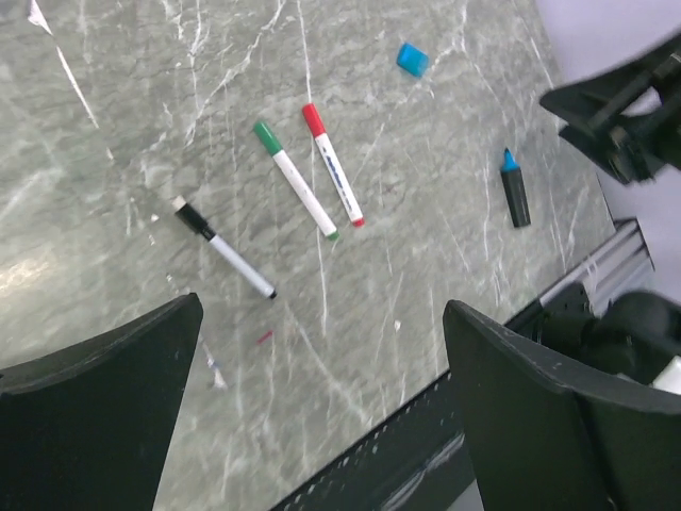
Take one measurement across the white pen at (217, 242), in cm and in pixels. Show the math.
True size ≈ 11.2 cm
Opposite edges: (174, 200), (273, 298)
Size in the image = √((273 − 174)² + (298 − 200)²) = 139 px
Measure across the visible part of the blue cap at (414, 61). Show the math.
True size ≈ 3.6 cm
Opposite edges: (399, 51), (426, 69)
Size in the image = √((426 − 399)² + (69 − 51)²) = 32 px
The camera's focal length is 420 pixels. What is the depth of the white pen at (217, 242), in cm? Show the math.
Distance = focal length × true size / size in the image = 420 × 11.2 / 139 = 33.8 cm
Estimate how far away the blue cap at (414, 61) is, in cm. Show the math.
Distance = focal length × true size / size in the image = 420 × 3.6 / 32 = 47.2 cm
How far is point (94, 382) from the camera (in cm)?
8.5
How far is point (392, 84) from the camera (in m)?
0.444
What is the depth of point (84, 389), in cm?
8.2
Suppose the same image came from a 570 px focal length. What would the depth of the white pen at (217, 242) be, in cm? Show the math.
Distance = focal length × true size / size in the image = 570 × 11.2 / 139 = 45.9 cm
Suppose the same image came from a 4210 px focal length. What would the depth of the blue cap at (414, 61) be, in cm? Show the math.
Distance = focal length × true size / size in the image = 4210 × 3.6 / 32 = 473.6 cm
